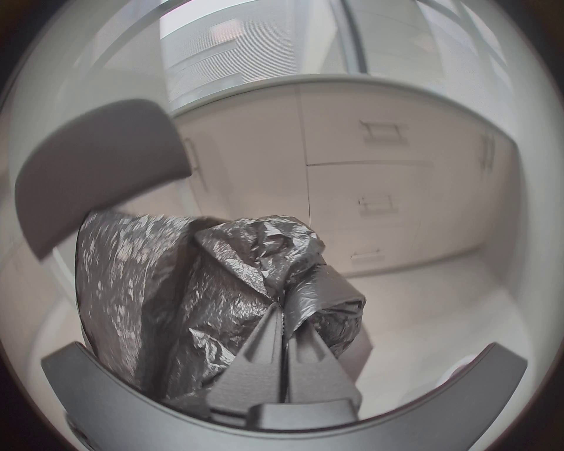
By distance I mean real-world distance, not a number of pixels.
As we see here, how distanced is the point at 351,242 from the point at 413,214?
266 millimetres

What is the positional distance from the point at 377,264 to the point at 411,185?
354 millimetres

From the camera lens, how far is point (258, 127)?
0.36 m

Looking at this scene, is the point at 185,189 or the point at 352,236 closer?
the point at 185,189

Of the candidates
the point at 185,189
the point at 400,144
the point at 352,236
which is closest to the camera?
the point at 185,189

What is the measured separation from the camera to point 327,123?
34.2 centimetres

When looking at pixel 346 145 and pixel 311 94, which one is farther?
pixel 346 145

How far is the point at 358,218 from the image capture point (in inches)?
18.82

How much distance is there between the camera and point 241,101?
12.68 inches

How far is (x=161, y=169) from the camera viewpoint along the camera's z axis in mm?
228

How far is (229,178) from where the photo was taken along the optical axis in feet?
1.42

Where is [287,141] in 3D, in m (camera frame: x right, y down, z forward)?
(0.016, -0.227, 0.374)

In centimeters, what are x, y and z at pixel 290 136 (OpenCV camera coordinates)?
(2.5, -23.7, 36.8)

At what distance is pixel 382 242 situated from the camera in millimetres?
521

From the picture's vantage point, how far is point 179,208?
1.636 feet

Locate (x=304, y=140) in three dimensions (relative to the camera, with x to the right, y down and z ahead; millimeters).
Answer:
(62, -228, 371)

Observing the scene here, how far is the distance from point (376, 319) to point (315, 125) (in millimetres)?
740

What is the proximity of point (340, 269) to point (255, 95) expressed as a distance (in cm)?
68.3

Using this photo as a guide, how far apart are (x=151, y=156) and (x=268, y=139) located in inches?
11.11

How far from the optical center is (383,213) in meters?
0.46

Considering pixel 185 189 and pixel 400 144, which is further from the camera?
pixel 400 144

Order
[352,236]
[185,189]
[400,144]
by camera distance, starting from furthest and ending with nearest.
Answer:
[352,236], [400,144], [185,189]

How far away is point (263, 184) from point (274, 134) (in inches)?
5.79
